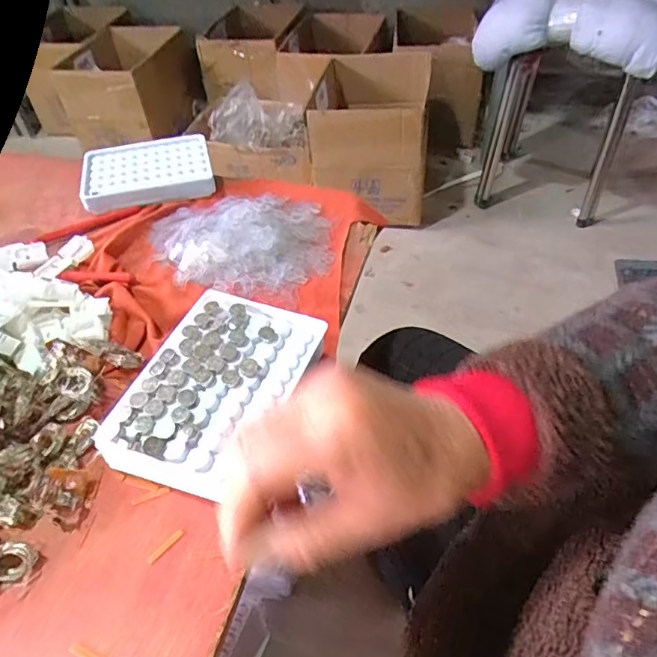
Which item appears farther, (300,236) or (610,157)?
(610,157)

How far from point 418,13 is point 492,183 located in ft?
2.077

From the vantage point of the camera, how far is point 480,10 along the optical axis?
1.729 meters

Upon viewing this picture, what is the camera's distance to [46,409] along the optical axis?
336mm

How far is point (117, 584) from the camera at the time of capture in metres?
0.267

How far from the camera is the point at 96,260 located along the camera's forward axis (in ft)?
1.478

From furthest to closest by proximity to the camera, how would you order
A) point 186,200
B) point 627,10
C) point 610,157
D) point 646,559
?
point 610,157 → point 627,10 → point 186,200 → point 646,559

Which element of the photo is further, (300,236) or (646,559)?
(300,236)

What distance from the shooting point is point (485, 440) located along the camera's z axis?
0.777ft

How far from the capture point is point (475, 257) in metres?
1.301

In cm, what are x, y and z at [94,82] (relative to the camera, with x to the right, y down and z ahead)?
(-71.4, -75.1, 155.7)

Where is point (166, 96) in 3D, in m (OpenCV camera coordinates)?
(-0.562, -0.806, 1.768)

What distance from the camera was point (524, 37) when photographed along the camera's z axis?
109.1 cm

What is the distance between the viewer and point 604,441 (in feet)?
0.842

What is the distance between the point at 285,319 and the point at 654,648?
0.256m

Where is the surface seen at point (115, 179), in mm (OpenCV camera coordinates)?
(-224, -157, 537)

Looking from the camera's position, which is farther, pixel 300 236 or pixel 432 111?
pixel 432 111

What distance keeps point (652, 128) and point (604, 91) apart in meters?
0.206

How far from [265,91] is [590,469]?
1.694m

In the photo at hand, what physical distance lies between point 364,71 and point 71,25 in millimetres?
1681

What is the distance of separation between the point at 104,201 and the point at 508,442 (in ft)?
1.495

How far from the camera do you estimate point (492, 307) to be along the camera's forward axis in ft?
3.854

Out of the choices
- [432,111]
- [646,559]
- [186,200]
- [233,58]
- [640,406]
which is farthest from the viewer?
[233,58]
